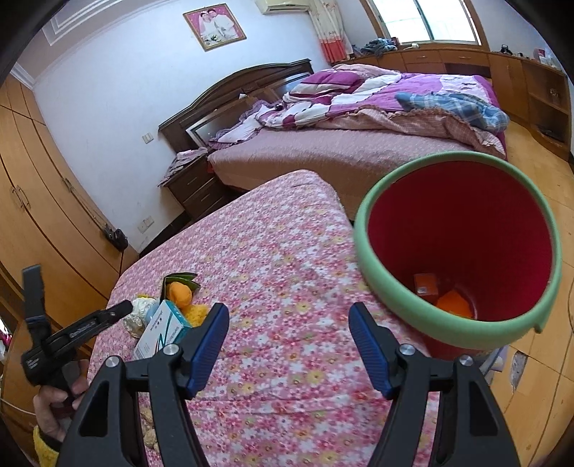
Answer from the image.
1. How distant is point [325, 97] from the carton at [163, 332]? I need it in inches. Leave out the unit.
64.3
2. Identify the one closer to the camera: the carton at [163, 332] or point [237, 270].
carton at [163, 332]
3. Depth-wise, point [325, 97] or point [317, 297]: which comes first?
point [317, 297]
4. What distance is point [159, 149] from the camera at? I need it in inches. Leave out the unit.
65.8
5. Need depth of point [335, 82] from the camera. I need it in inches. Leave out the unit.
48.2
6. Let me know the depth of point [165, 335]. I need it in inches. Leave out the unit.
7.8
